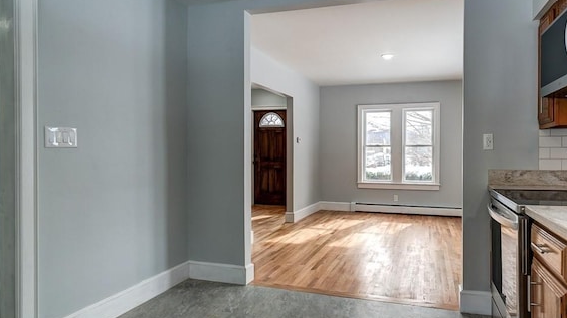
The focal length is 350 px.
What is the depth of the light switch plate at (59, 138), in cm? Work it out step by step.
Opposite edges: (44, 137), (77, 137)
True size ≈ 19.8 cm
Apparent size = 77 - 44 = 33 px
Depth = focal length × true size / apparent size = 350 × 19.8 / 33 = 210.0 cm
